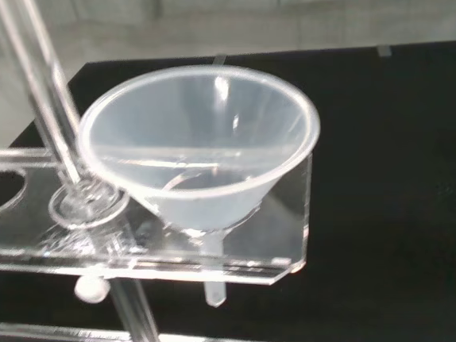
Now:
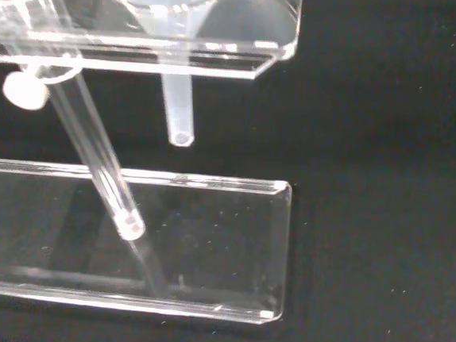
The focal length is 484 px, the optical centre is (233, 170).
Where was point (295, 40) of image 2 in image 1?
[303, 257]
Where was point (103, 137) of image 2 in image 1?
[148, 316]
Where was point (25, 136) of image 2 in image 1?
[75, 305]
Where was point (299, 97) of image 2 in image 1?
[321, 260]
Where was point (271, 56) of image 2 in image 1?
[284, 269]
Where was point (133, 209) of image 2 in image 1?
out of view
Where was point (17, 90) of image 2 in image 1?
[86, 289]
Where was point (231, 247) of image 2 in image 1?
out of view
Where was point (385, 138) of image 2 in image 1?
[405, 299]
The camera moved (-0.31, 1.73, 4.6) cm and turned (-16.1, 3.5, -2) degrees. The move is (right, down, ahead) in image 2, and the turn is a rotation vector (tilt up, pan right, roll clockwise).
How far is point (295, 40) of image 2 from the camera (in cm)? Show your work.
Match in image 1: (303, 257)
Lens distortion: small
Without the rotation = (303, 257) rotated by (16.1, -3.5, 2) degrees = (272, 122)
Shift in y = 122 − 40 = 82 px
Pixels from centre = 122 − 170 = -48 px
Depth = (focal length × move down − pixels from centre × move ahead) ÷ shift = (484 × 1.73 − (-48) × 4.6) ÷ 82 = (837.32 − (-220.8)) ÷ 82 = 1058.12 ÷ 82 = 12.9 cm
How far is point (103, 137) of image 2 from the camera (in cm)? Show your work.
Match in image 1: (148, 316)
Lens distortion: small
Without the rotation = (148, 316) rotated by (16.1, -3.5, 2) degrees = (119, 173)
Shift in y = 173 − 137 = 36 px
Pixels from centre = 173 − 170 = 3 px
Depth = (focal length × move down − pixels from centre × move ahead) ÷ shift = (484 × 1.73 − 3 × 4.6) ÷ 36 = (837.32 − 13.8) ÷ 36 = 823.52 ÷ 36 = 22.9 cm
